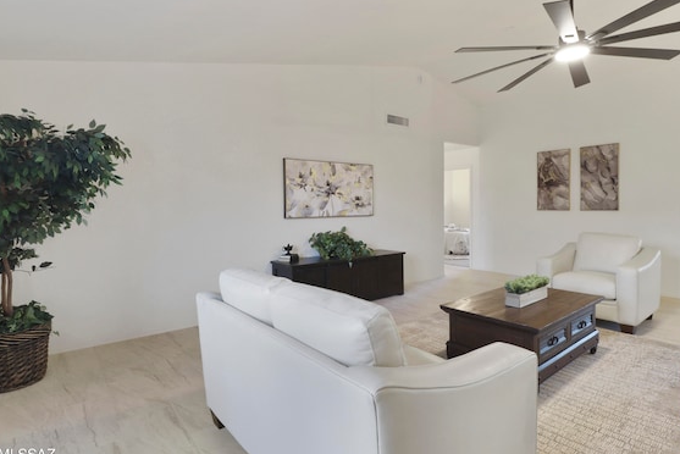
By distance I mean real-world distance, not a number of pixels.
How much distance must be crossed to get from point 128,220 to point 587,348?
407 cm

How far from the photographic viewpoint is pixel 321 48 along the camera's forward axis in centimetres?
395

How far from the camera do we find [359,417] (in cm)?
110

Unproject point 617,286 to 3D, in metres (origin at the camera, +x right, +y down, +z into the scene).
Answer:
(2.57, 0.55, 3.61)

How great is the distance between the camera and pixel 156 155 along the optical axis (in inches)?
147

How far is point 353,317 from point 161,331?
324 centimetres

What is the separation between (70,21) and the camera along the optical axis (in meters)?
2.50

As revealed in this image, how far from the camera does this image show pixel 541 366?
2529mm

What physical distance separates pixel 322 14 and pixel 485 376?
9.32ft

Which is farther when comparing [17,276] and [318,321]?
[17,276]

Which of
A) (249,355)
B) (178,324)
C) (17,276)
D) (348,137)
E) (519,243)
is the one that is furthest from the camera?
(519,243)

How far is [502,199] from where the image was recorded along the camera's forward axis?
653cm

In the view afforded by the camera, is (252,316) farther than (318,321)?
Yes

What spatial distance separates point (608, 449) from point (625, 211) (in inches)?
168

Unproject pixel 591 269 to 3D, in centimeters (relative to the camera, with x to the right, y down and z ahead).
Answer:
(276, 46, 426)

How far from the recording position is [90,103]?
11.2ft

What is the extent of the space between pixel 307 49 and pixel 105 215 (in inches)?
99.0

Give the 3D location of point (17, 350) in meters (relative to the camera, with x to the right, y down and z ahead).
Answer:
(-2.25, 0.86, 2.71)

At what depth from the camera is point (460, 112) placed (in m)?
6.46

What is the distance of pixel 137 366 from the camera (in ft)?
10.1

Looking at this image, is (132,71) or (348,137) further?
(348,137)

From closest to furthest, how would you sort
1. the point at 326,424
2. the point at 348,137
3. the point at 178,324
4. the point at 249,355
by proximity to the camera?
the point at 326,424, the point at 249,355, the point at 178,324, the point at 348,137

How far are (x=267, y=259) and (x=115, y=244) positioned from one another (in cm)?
156
